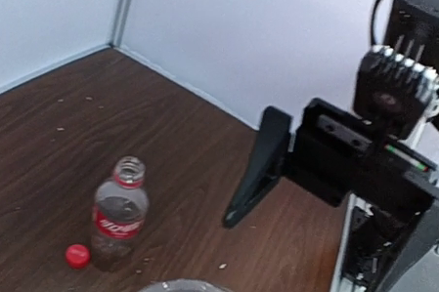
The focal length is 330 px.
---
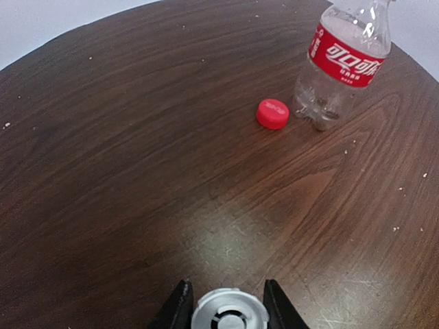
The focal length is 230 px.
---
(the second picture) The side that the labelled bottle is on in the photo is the right.
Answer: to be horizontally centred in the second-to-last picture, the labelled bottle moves right.
